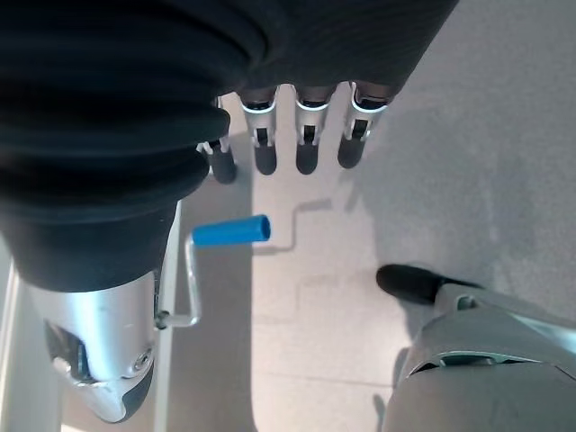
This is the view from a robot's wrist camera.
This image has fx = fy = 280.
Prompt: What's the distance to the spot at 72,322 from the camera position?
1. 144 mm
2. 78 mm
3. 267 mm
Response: 2. 78 mm

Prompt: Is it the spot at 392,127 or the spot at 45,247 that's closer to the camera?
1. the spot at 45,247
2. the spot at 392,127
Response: 1. the spot at 45,247

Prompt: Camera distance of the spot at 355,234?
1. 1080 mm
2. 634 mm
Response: 2. 634 mm

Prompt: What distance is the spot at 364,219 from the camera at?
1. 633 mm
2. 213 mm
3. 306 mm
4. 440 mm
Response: 1. 633 mm

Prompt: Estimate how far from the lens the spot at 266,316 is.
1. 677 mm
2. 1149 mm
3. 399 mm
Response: 1. 677 mm

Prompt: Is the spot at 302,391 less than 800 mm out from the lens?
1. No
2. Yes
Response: 2. Yes

